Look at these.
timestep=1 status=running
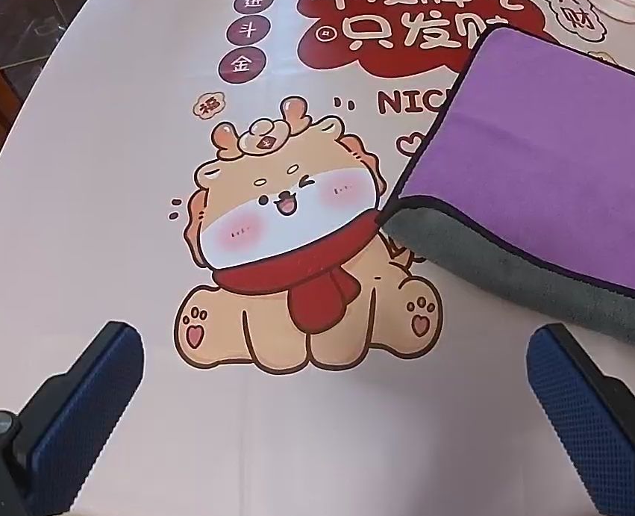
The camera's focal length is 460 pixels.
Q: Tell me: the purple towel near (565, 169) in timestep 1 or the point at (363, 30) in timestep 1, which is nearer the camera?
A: purple towel near (565, 169) in timestep 1
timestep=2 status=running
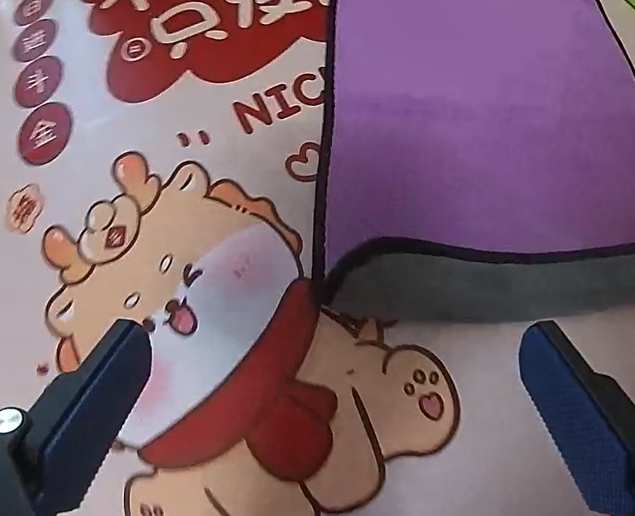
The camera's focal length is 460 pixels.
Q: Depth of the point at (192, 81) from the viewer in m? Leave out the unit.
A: 0.33
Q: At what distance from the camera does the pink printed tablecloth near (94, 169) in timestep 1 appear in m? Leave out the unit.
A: 0.44
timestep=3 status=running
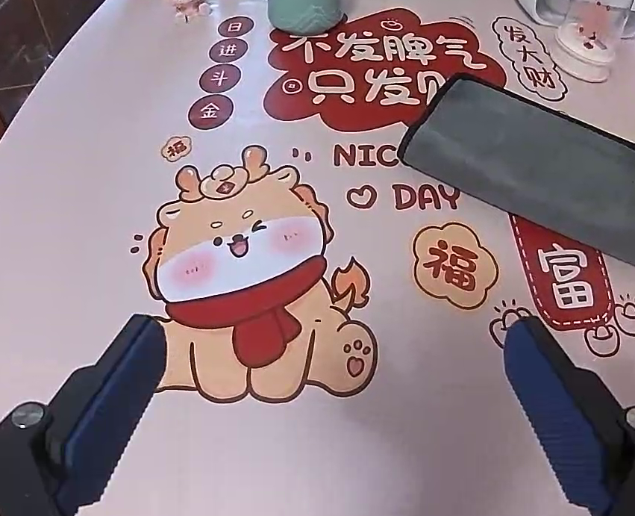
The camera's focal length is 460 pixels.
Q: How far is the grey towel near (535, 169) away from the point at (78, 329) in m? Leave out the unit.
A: 0.49
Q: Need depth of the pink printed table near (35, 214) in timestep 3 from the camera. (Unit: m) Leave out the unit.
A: 0.45
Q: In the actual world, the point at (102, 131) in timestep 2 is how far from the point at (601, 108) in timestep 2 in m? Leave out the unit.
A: 0.40
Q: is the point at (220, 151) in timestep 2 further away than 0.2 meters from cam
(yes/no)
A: yes
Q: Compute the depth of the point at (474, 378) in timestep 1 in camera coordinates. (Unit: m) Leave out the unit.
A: 0.32
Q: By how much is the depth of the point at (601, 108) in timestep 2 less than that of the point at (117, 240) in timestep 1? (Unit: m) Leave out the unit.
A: 0.08
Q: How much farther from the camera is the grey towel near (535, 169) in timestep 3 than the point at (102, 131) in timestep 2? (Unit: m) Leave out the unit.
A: 0.14
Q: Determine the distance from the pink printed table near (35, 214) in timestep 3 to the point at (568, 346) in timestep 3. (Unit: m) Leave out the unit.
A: 0.56
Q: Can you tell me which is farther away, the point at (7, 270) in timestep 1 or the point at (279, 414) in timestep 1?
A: point at (7, 270) in timestep 1
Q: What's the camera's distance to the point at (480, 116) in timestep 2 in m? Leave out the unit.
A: 0.31
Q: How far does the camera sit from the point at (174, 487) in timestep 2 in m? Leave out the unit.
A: 0.23
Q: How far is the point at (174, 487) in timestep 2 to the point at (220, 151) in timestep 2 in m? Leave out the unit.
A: 0.22
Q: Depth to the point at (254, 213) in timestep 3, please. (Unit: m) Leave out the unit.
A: 0.44
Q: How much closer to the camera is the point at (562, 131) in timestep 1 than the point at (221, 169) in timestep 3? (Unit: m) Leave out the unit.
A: 0.07
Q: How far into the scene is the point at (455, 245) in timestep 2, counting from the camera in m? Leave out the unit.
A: 0.28
